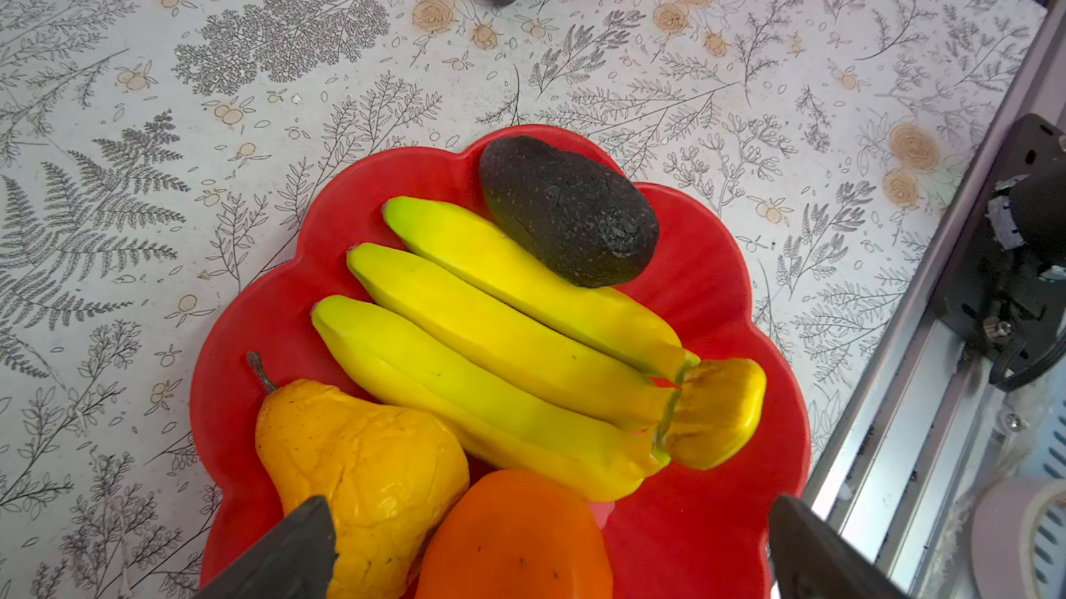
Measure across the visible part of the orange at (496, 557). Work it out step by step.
True size ~ 6.4 cm
Opposite edges: (425, 557), (607, 557)
Size in pixels = 607 - 425 = 182 px
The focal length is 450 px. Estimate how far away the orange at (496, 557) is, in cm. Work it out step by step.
Distance from the camera = focal length * true size / size in pixels = 450 * 6.4 / 182 = 15.8 cm
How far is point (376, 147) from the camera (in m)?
0.27
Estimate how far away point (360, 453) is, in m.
0.16
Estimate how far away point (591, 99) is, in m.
0.30
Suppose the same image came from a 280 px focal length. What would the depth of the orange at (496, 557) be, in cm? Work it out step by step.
Distance from the camera = focal length * true size / size in pixels = 280 * 6.4 / 182 = 9.8 cm
